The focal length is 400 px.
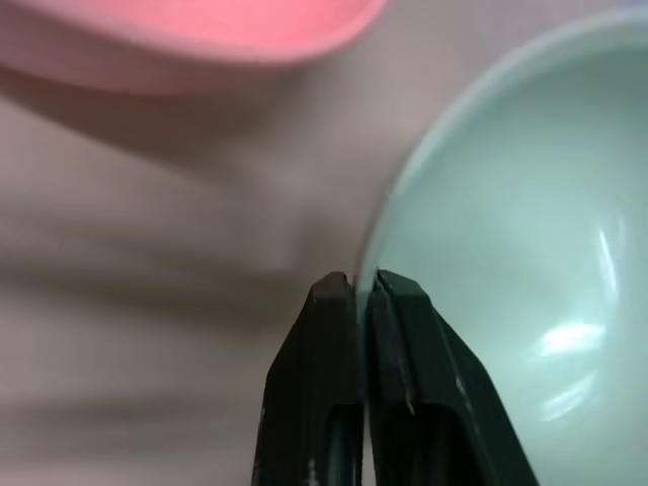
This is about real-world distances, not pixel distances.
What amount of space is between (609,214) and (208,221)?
0.12 m

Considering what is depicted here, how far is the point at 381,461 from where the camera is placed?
66mm

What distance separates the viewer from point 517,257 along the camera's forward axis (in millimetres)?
122

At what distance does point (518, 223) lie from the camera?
0.386ft

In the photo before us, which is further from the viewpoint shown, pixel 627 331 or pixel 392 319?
pixel 627 331

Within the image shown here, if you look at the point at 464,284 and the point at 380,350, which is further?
the point at 464,284

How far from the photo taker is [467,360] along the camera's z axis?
68mm

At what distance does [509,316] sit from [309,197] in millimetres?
78

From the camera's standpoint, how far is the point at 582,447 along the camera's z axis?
0.417 feet

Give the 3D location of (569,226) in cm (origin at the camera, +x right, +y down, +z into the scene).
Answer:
(7.7, -0.5, 12.1)

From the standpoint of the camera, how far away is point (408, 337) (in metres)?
0.07

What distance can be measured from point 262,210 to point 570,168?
95 millimetres

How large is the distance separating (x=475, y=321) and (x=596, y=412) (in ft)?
0.17

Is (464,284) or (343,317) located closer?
(343,317)

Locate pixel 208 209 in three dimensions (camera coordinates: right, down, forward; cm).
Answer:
(-3.5, -1.1, 12.5)

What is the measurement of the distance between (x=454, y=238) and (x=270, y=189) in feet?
0.20

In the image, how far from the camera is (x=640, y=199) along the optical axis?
0.12 m

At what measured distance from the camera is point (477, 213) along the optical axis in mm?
112

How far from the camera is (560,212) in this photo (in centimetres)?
11.9

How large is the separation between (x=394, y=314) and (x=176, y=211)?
76mm

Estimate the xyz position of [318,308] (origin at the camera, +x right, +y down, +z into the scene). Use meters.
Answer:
(0.000, 0.012, 0.075)
